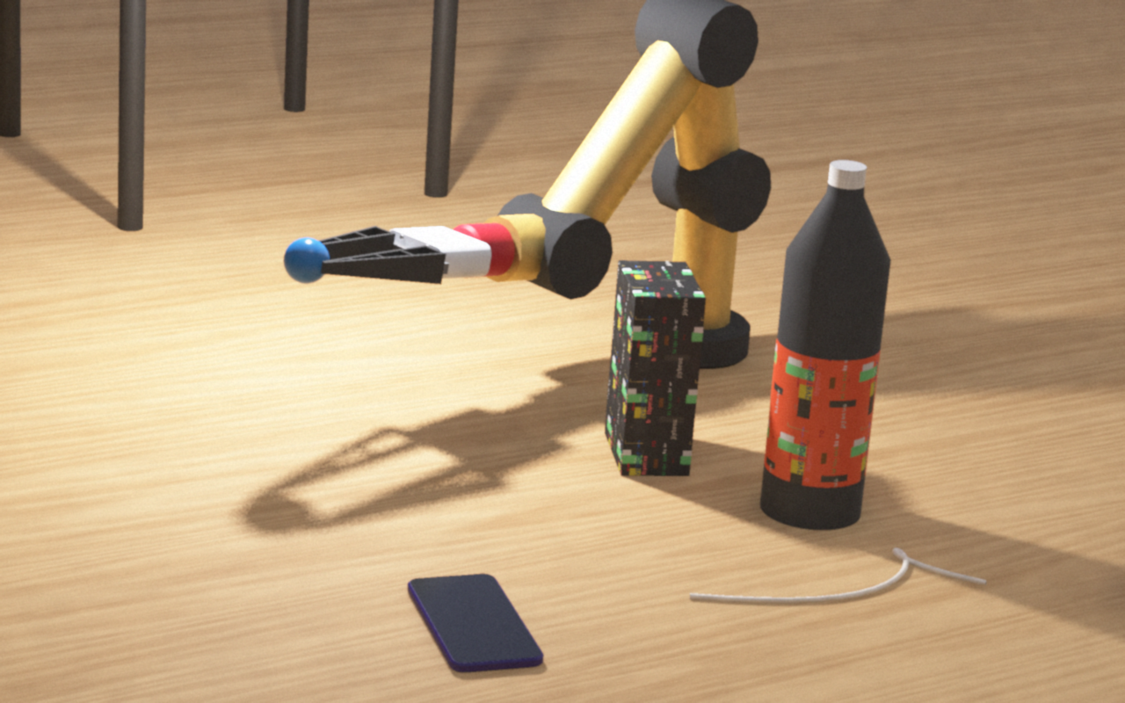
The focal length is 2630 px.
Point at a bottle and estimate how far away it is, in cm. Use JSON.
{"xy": [826, 360], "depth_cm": 218.5}
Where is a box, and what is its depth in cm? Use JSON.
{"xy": [654, 367], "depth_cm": 228.7}
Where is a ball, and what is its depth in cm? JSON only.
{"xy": [305, 260], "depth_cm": 224.2}
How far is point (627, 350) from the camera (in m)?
2.293
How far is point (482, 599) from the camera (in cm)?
205.0
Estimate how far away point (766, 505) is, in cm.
225.9
